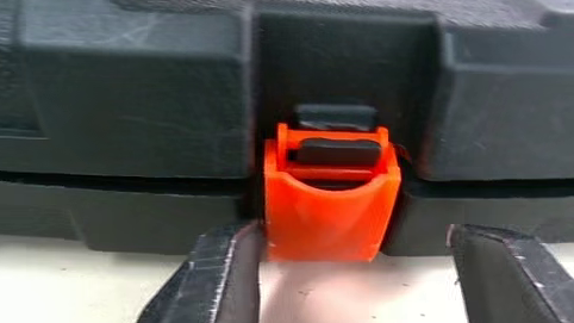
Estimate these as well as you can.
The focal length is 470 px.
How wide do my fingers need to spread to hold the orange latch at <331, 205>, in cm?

2.6 cm

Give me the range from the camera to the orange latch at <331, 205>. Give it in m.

0.089 m

